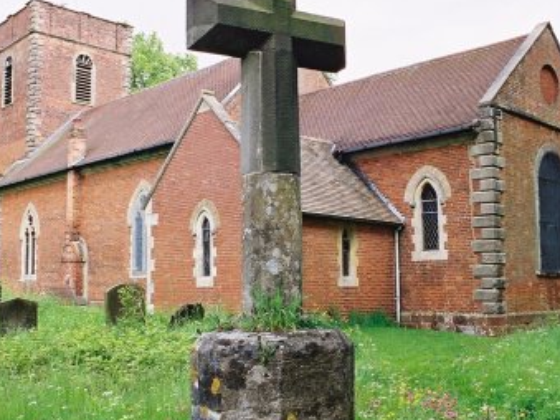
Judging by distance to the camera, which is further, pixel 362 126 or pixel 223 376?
pixel 362 126

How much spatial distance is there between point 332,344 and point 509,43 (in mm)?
17492

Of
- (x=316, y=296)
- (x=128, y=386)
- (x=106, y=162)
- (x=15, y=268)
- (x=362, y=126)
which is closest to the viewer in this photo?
(x=128, y=386)

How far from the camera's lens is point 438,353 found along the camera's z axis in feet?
41.3

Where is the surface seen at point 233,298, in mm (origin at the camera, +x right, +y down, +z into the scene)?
(-1096, 2081, 16670)

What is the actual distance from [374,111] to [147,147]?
275 inches

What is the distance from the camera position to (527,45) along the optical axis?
717 inches

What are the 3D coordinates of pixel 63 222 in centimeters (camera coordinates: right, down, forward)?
(-791, 45, 2557)

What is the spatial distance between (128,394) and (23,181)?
22.0 m

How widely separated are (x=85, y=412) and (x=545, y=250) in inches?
580

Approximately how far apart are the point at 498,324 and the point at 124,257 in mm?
12286

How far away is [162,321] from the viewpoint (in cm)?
1439

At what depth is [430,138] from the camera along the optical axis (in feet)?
57.4

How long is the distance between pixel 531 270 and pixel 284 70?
1458 centimetres

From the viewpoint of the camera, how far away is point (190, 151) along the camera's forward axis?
1821 centimetres

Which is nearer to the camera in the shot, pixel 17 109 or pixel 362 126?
pixel 362 126

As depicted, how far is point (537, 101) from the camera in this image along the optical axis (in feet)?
60.8

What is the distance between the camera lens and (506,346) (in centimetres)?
1219

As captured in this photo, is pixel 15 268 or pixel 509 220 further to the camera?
pixel 15 268

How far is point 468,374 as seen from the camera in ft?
32.0

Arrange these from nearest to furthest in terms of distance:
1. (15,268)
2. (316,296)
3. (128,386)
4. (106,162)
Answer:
(128,386), (316,296), (106,162), (15,268)

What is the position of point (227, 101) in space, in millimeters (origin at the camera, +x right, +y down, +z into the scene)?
(-1625, -3308, 21671)

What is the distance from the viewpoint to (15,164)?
30.2 meters
